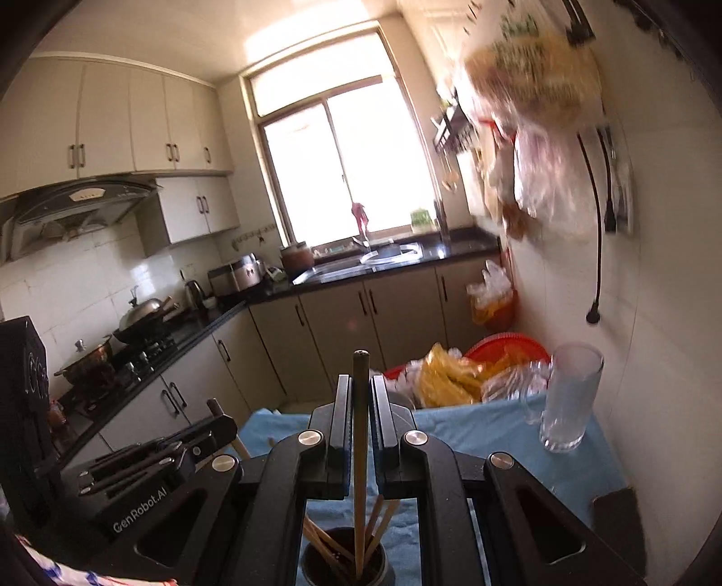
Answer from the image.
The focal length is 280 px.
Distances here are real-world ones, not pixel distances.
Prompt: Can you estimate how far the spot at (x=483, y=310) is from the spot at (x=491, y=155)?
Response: 62.7 centimetres

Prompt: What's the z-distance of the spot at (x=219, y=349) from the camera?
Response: 128.9 centimetres

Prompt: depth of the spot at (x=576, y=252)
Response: 48.9 centimetres

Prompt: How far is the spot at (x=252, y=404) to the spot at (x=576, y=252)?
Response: 162.9 centimetres

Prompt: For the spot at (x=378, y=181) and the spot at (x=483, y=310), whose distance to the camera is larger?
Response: The spot at (x=378, y=181)

